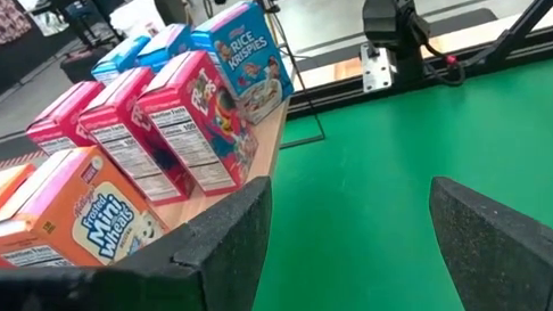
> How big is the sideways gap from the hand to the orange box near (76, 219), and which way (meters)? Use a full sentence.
The arm's lateral step to align the jaws with the orange box near (76, 219) is 0.166 meters left.
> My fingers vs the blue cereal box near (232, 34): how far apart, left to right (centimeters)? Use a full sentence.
The left/right gap between the gripper fingers and the blue cereal box near (232, 34) measures 10.4 centimeters left.
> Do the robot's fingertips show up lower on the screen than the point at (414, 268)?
No.
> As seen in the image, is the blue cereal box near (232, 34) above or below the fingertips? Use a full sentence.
In the image, the blue cereal box near (232, 34) is above the fingertips.
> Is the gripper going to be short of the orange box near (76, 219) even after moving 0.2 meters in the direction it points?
No
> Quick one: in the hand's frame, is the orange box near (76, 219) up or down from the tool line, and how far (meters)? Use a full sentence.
In the gripper frame, the vertical correction needed to align with the orange box near (76, 219) is 0.080 meters down.
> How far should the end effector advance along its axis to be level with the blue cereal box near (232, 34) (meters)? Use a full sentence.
The approach depth from the fingertips to the blue cereal box near (232, 34) is about 0.312 meters.
